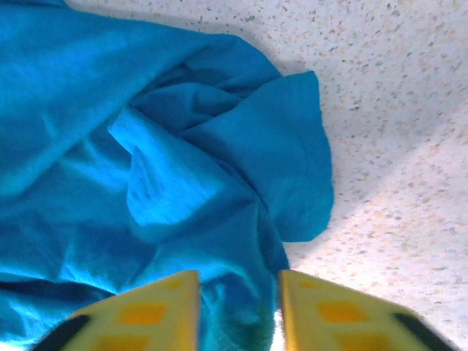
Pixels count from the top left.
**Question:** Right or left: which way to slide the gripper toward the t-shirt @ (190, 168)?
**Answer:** left

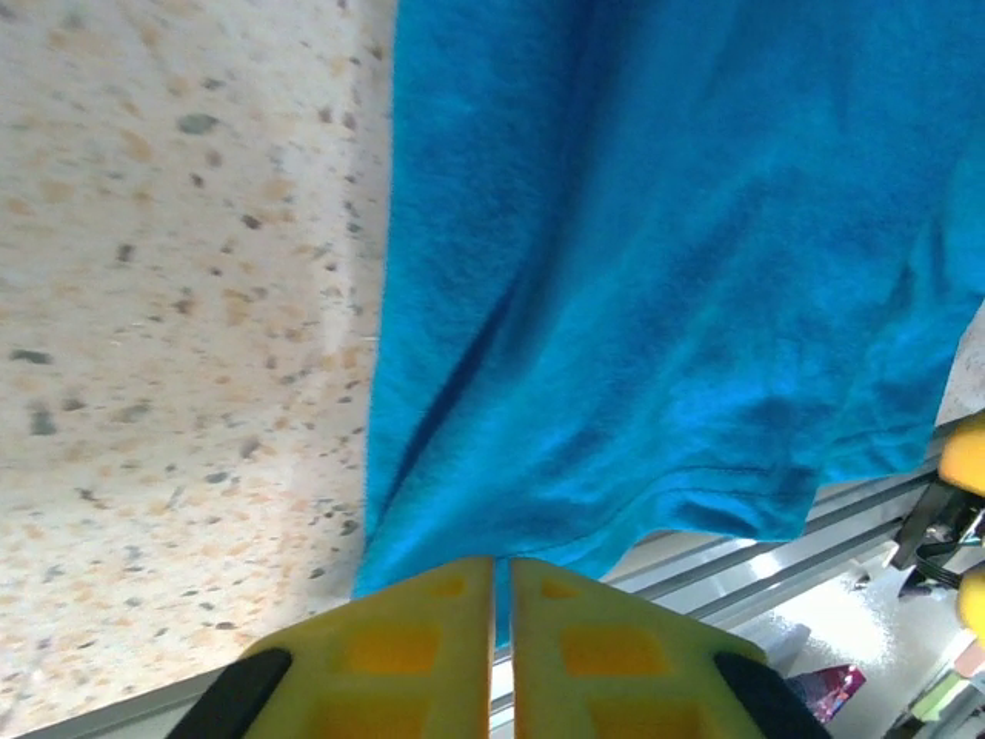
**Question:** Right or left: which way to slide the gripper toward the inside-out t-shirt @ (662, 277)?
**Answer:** right

